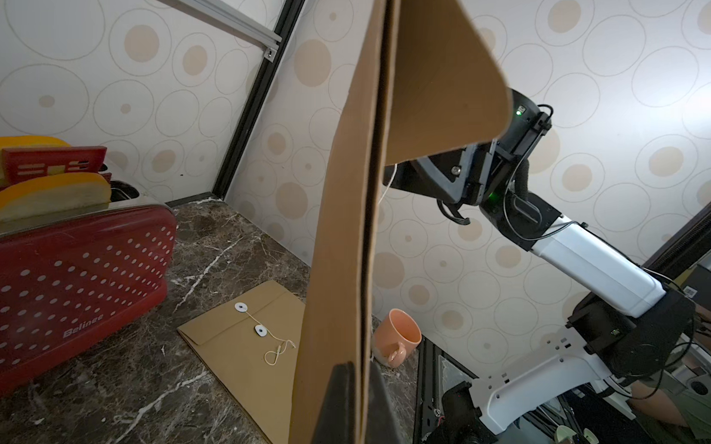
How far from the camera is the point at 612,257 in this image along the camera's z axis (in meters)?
0.358

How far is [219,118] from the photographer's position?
0.734 m

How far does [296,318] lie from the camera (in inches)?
24.68

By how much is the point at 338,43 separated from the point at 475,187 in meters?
0.611

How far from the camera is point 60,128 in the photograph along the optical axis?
0.443 metres

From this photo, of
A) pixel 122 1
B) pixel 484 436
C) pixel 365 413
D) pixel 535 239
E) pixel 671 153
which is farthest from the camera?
pixel 671 153

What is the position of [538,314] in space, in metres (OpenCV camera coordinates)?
(0.470, 0.223, 0.750)

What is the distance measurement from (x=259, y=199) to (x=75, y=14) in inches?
21.60

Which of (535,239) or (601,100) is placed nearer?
(535,239)

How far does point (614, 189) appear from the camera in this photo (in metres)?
0.637

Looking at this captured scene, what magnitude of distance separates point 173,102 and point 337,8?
0.435 m

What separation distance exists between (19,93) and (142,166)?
0.790 ft

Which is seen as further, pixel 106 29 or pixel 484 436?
pixel 484 436

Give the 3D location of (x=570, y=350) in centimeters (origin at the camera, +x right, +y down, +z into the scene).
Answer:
(31.7, 17.6, 43.0)

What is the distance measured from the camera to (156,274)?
44.0cm

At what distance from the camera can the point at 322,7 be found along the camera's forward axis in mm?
709

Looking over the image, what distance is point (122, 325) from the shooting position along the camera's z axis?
424mm

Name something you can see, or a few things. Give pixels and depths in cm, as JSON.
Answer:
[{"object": "red toaster", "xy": [56, 286], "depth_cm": 30.1}]
